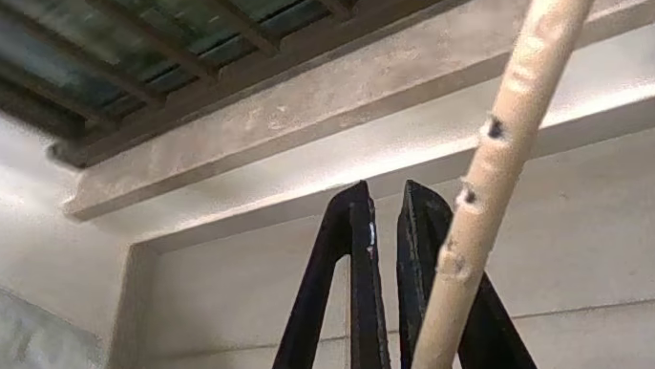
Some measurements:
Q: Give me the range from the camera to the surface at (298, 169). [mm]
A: Roughly 1075mm.
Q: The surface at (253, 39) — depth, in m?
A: The camera is 0.881m from the surface at (253, 39).
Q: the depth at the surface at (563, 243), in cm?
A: Estimated at 88.6cm.
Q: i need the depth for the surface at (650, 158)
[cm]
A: Looks like 85.2cm.
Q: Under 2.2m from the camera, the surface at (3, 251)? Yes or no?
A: Yes.
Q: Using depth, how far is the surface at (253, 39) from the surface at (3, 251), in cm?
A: I get 71.6cm.
